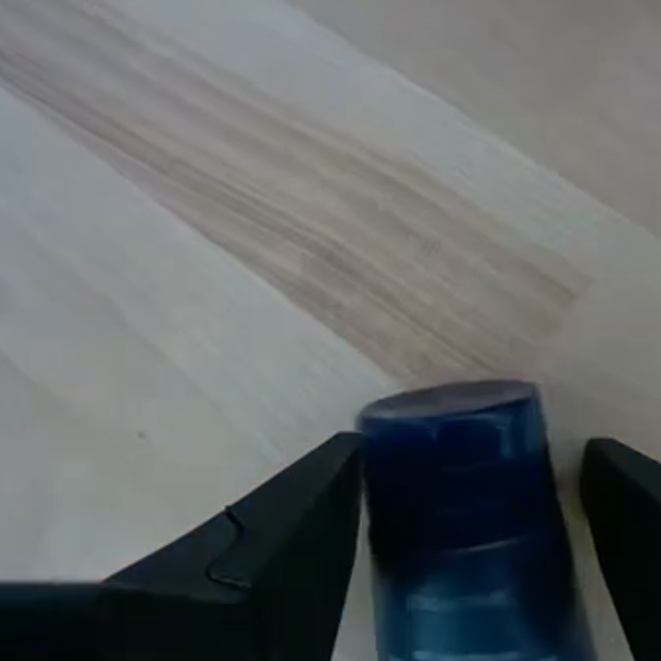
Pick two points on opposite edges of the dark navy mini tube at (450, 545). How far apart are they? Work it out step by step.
Physical size ≈ 2.9 cm
Edges: (372, 553), (566, 535)
Size in the image = √((566 - 372)² + (553 - 535)²) = 195 px
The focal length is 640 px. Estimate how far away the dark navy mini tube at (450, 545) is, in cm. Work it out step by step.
Depth = focal length · physical size / size in the image = 640 · 2.9 / 195 = 9.5 cm
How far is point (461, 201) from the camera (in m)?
0.104
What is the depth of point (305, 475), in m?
0.086
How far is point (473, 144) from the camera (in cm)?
10.4
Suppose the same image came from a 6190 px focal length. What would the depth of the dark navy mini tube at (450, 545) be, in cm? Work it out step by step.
Depth = focal length · physical size / size in the image = 6190 · 2.9 / 195 = 92.1 cm
